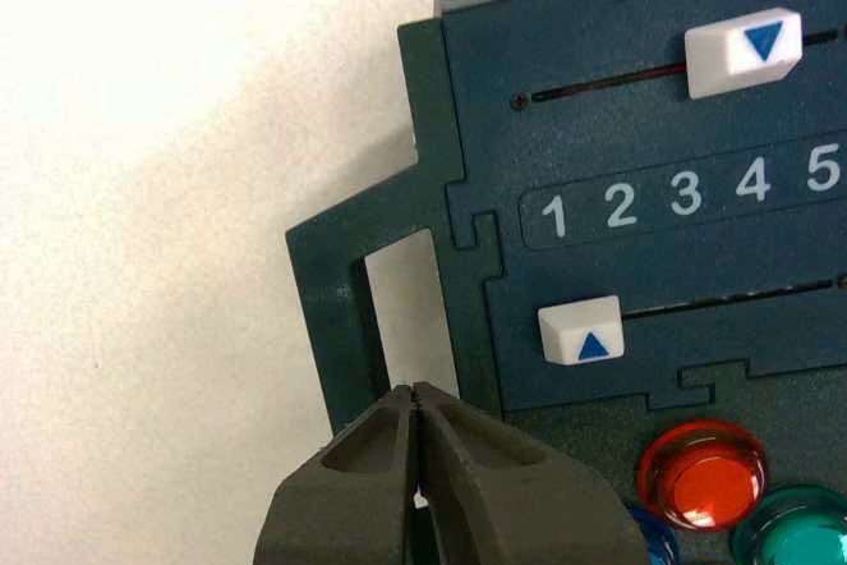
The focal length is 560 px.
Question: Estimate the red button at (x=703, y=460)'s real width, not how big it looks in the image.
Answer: Somewhere near 0.030 m.

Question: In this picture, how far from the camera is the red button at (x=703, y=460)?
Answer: About 0.133 m.

